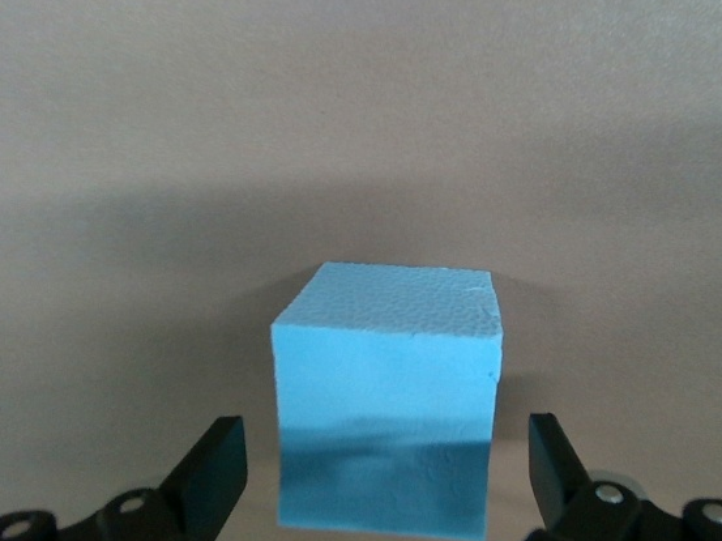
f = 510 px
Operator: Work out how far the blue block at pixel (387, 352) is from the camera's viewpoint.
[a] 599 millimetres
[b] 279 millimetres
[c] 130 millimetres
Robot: c
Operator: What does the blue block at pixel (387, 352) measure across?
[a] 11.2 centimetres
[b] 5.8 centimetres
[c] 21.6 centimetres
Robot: b
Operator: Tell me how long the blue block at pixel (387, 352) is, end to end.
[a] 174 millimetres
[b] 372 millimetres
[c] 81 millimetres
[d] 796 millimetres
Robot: c
